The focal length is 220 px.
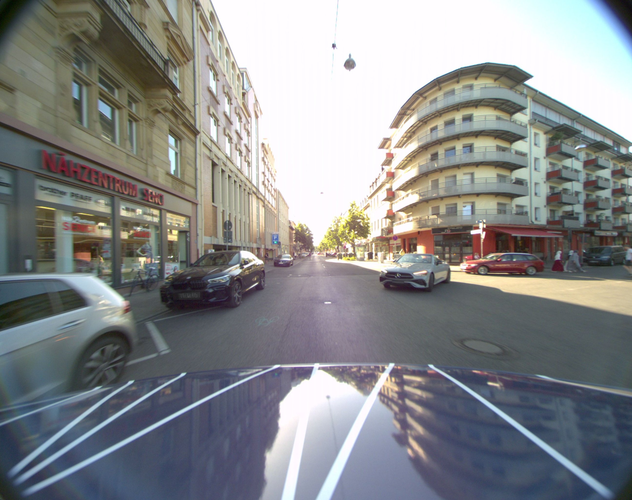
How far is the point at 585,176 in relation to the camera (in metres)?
30.0

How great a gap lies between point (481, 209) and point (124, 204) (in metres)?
26.2

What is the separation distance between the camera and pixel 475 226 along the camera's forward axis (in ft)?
70.2

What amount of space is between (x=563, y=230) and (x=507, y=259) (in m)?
23.5

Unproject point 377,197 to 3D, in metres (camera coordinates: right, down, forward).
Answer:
(11.55, -10.50, 42.51)

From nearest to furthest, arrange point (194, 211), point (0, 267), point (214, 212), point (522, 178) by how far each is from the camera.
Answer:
point (0, 267)
point (194, 211)
point (214, 212)
point (522, 178)

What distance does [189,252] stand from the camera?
12333 mm

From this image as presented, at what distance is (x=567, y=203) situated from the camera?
84.8 feet

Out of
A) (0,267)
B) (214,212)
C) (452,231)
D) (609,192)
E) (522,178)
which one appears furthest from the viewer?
(609,192)

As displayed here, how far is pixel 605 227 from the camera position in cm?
2934

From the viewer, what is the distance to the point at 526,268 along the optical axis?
1364cm

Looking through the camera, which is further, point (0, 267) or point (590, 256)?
point (590, 256)

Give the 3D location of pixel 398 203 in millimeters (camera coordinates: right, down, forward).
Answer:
(10166, -6041, 27755)

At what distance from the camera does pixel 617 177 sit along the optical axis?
34417 millimetres

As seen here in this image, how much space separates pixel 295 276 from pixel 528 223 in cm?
2309

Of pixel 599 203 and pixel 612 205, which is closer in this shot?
pixel 599 203

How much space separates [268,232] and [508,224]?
28.0 meters

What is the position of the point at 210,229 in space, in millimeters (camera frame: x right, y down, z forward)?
(-7125, -1544, 14854)

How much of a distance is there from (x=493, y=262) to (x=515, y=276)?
1.51 meters

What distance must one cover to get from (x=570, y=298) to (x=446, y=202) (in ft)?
55.0

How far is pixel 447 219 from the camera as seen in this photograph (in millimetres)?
21037

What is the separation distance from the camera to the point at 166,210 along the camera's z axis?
33.9 feet

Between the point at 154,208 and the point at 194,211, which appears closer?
the point at 154,208
